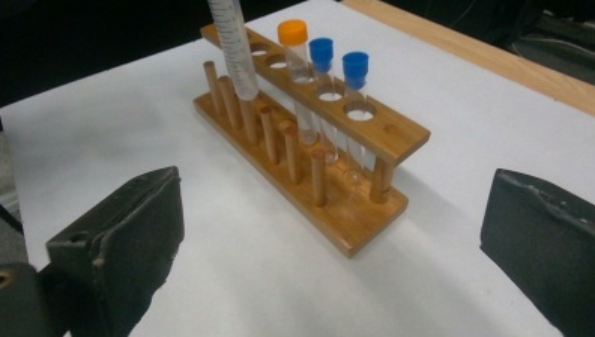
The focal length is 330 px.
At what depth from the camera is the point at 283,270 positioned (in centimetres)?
24.0

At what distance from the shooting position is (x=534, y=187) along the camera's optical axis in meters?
0.07

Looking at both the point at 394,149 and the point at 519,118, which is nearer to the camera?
the point at 394,149

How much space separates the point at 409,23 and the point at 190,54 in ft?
1.17

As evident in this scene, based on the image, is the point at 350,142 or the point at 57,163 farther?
the point at 57,163

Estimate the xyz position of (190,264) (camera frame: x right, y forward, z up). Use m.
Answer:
(-0.081, 0.246, -0.072)

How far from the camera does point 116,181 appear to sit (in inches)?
12.09

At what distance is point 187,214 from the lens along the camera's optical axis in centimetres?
27.7

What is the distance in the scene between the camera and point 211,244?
257 mm

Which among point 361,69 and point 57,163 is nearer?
point 361,69

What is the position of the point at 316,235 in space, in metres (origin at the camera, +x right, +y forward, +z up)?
(0.015, 0.258, -0.053)

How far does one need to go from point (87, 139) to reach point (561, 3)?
88.27 inches

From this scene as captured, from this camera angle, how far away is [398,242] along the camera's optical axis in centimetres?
25.0

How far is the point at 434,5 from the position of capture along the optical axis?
1359 mm

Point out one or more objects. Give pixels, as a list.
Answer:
- wooden rack (311,157)

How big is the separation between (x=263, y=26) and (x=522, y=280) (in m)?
0.51

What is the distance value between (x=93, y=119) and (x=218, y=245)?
23.8 cm

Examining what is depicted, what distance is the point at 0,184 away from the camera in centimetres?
115.2
